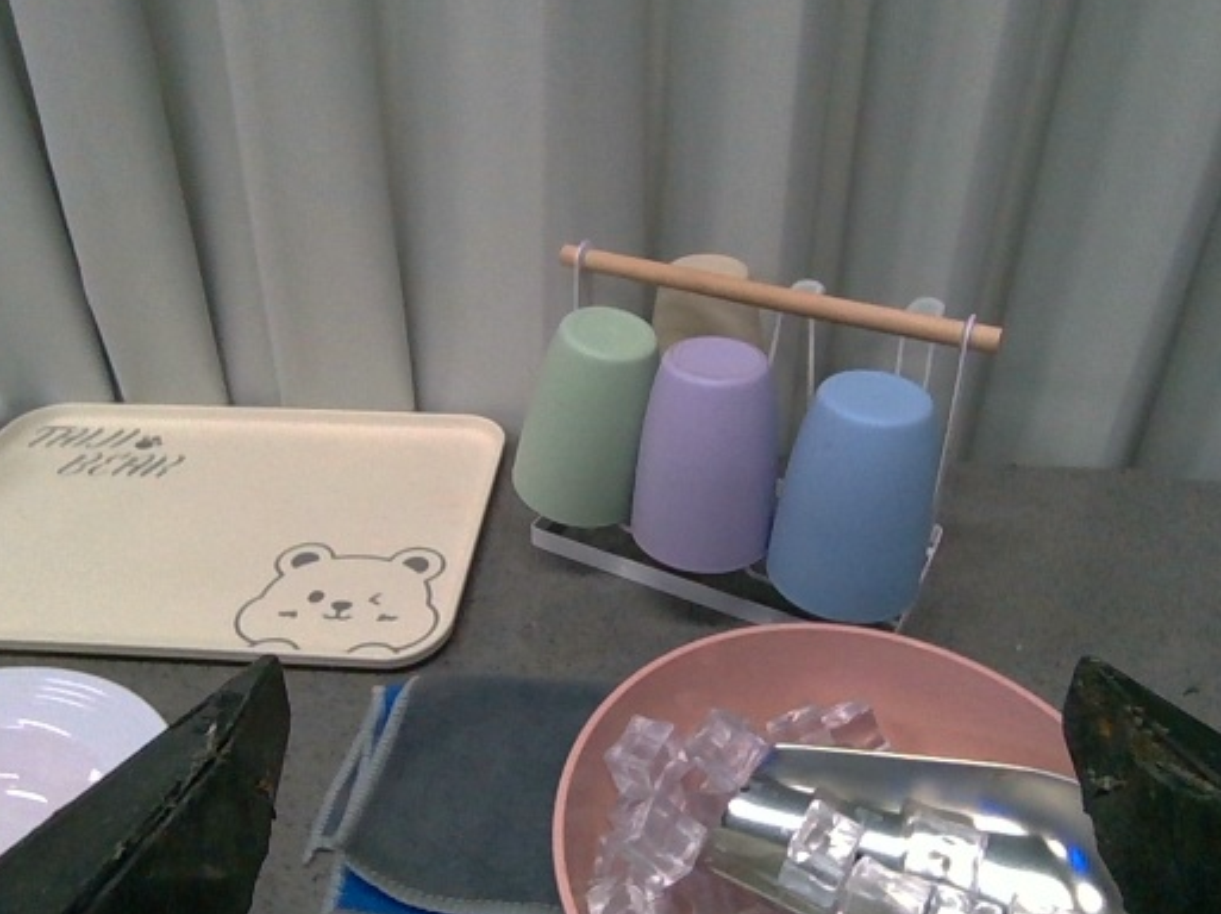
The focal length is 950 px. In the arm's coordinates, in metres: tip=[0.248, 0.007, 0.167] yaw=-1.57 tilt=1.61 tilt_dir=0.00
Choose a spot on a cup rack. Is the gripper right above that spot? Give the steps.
Cup rack: at (769, 298)
Going straight down, the gripper lands: below the image
Error right in the image ≈ 0.093 m
Error up in the image ≈ 0.429 m
Image right, in the arm's axes = (cos(yaw), sin(yaw)) = (cos(-1.57), sin(-1.57)) = (0.001, -1.000)
Image up, in the arm's axes = (-sin(yaw), cos(yaw)) = (1.000, 0.001)
Move = error right * image right + error up * image up = 0.093 * (0.001, -1.000) + 0.429 * (1.000, 0.001) = (0.429, -0.093) m
Goal = tip + move = (0.248, 0.007) + (0.429, -0.093) = (0.677, -0.086) m
Length of the move = sqrt(0.429^2 + (-0.093)^2) = 0.439 m
Lined up (within 0.02 m)? 0.439 >= 0.02, so no
